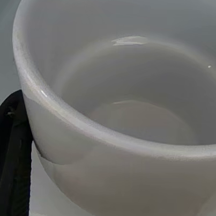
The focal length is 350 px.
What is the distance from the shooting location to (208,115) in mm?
125

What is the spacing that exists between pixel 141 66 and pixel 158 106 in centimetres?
1.7

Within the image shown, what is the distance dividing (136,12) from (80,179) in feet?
0.205

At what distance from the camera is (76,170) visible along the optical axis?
0.281 ft

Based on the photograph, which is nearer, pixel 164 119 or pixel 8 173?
pixel 8 173

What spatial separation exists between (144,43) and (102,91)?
0.024 metres

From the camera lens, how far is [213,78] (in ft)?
0.409

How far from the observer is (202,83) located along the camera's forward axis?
12.6 centimetres

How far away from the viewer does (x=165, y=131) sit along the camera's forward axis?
0.427ft

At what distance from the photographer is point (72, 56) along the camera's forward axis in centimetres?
12.1

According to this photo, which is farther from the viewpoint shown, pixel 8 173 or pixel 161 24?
pixel 161 24

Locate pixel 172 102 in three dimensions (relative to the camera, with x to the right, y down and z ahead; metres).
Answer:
(0.024, -0.002, 0.132)

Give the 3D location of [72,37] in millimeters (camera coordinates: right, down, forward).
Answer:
(-12, -23, 116)

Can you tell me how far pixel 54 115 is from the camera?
0.075 m

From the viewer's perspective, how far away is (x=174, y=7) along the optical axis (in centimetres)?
11.8

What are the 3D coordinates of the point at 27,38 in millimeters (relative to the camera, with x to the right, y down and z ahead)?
(-20, -17, 87)

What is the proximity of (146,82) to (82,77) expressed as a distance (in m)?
0.024

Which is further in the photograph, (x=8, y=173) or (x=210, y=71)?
(x=210, y=71)

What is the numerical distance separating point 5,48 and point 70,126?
0.525ft

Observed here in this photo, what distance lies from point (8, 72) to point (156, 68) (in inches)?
4.29

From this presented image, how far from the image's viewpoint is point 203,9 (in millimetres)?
115
